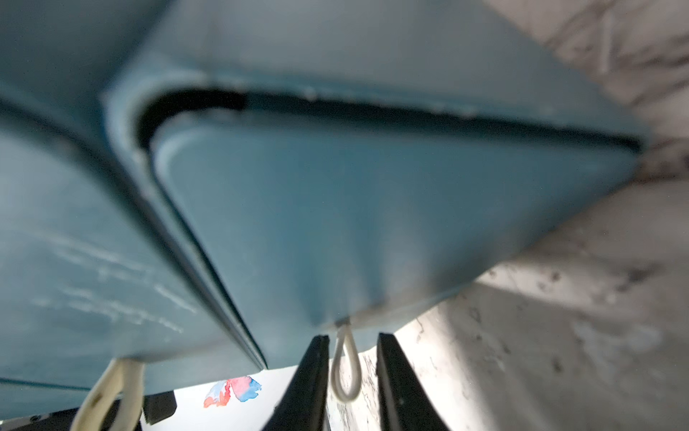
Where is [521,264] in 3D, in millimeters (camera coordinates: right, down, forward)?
(48, 13, 66)

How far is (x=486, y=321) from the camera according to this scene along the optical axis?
78 mm

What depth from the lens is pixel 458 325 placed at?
3.55 inches

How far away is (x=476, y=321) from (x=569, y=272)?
3.5 cm

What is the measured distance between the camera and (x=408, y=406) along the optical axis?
63 millimetres

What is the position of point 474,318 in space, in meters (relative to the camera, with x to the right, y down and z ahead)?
(0.044, 0.033, 0.083)

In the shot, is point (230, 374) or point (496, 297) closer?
point (496, 297)

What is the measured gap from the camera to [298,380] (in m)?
0.072

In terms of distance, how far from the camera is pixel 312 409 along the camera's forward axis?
0.066 metres

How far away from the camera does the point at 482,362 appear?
80 mm

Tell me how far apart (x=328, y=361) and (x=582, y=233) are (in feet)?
0.272

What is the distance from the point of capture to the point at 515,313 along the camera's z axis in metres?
0.068

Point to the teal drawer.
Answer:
(372,223)

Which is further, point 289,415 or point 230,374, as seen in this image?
point 230,374

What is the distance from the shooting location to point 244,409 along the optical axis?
1.723 feet

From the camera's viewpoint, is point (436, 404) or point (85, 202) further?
point (436, 404)

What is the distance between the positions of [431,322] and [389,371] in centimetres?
3.9

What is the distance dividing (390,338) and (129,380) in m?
0.089
